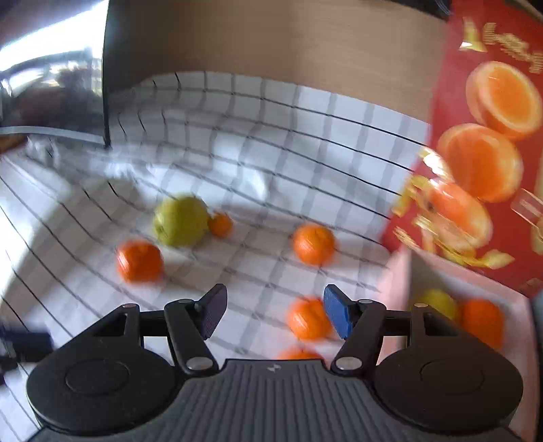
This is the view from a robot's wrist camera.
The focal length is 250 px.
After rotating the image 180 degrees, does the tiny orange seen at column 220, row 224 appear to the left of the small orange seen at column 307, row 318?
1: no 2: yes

1

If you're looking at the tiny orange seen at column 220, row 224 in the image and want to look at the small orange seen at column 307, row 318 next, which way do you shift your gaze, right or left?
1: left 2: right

2

